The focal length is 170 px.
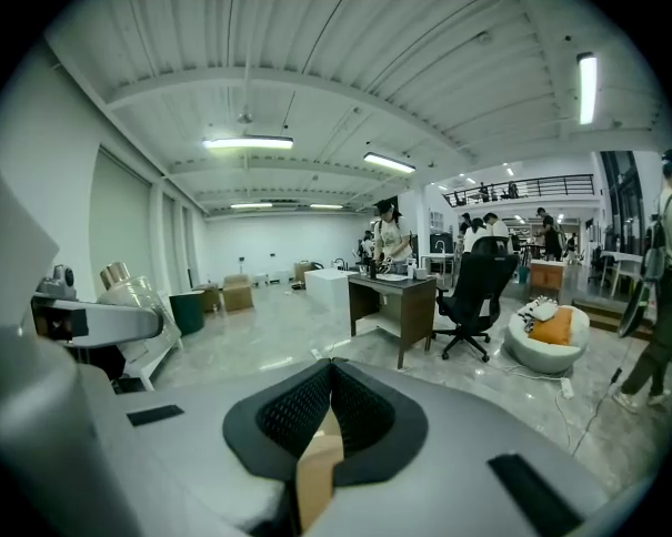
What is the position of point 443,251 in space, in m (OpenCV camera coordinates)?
(2.775, -0.458, 3.913)

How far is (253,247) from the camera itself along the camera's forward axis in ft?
17.271

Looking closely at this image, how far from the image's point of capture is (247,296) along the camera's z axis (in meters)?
3.275

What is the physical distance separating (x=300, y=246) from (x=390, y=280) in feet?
15.578

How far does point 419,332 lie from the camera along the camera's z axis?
1367mm

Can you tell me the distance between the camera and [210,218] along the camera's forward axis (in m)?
4.579

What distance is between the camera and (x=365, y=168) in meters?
3.680

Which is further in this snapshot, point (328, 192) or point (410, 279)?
point (328, 192)

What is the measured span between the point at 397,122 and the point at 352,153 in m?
1.142

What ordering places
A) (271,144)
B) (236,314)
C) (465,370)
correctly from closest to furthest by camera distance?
(465,370) → (271,144) → (236,314)

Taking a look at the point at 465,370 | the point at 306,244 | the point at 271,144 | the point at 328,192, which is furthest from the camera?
the point at 306,244

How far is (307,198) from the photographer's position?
16.214 feet

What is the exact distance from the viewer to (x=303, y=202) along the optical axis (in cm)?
534.2

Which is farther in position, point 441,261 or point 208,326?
point 441,261

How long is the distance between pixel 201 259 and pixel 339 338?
15.419 feet

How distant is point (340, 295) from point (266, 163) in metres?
2.887

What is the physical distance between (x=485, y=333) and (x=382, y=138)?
3.252 metres

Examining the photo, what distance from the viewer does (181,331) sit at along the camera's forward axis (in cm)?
194.3

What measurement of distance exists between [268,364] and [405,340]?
1334 millimetres

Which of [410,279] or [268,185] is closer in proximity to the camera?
[410,279]

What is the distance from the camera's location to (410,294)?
1240 millimetres

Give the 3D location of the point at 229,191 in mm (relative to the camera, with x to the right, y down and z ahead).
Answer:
(-2893, -2131, 3913)

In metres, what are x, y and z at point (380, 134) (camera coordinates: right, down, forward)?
(0.748, -2.249, 2.363)
